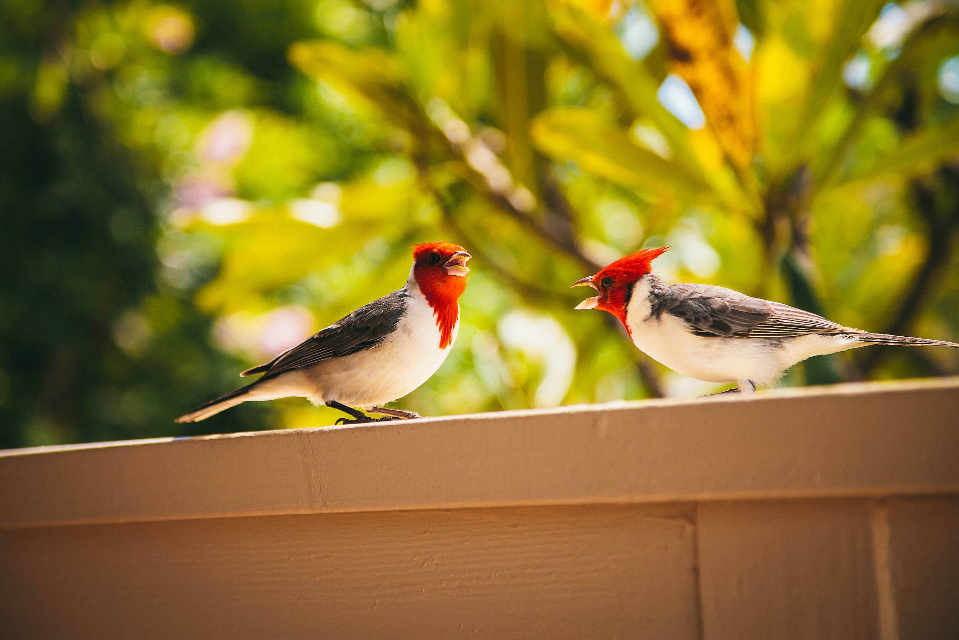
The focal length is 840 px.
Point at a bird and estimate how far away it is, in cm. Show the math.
Position in the image: (369, 345)
Endpoints: (177, 420), (464, 288)
Size in the image = √((464 - 177)² + (420 - 288)²) = 316 px
Physical size ≈ 15.5 cm
Depth = focal length × physical size / size in the image = 840 × 15.5 / 316 = 41.2 cm
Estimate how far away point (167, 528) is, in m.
0.41
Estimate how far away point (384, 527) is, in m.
0.37
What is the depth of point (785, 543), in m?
0.30
